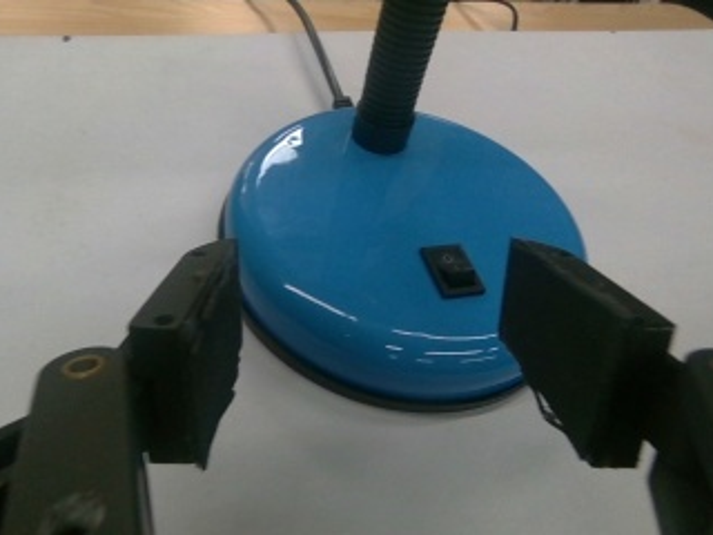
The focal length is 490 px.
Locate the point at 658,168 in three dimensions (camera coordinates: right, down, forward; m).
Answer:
(0.167, -0.055, 0.280)

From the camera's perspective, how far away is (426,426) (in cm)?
15.2

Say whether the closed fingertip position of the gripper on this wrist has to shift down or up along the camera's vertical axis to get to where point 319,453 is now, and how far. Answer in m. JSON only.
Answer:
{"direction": "down", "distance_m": 0.052}

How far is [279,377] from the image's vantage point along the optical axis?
0.15m

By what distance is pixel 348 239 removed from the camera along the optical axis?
0.540 ft

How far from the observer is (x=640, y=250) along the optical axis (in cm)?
22.9

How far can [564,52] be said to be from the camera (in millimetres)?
363

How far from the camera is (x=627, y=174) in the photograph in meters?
0.27

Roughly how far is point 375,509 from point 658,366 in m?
0.09

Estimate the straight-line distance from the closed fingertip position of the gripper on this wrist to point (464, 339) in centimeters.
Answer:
5.1

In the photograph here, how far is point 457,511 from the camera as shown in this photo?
137 mm

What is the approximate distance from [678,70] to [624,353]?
15.63 inches

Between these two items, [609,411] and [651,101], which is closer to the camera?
[609,411]

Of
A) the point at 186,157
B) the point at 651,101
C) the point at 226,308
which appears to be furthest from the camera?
the point at 651,101

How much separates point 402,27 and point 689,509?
155 mm

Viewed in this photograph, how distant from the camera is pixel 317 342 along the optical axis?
0.15 meters

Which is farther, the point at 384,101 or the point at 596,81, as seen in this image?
the point at 596,81

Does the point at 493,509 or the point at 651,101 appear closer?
the point at 493,509

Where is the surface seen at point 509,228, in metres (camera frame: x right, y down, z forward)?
(0.056, -0.014, 0.182)

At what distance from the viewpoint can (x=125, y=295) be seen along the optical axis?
6.36 inches

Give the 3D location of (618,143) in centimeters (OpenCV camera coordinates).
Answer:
(15.1, -7.2, 28.9)

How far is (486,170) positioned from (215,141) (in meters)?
0.12

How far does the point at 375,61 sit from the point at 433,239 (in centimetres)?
7.0

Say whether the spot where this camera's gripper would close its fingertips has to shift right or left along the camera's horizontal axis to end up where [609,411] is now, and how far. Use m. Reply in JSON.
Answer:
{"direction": "right", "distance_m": 0.036}

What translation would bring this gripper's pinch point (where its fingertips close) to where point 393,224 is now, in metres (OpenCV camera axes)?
(0.011, -0.017, 0.061)

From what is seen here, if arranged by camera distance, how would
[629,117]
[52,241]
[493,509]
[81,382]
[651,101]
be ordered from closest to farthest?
[81,382] < [493,509] < [52,241] < [629,117] < [651,101]

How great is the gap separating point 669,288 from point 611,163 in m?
0.09
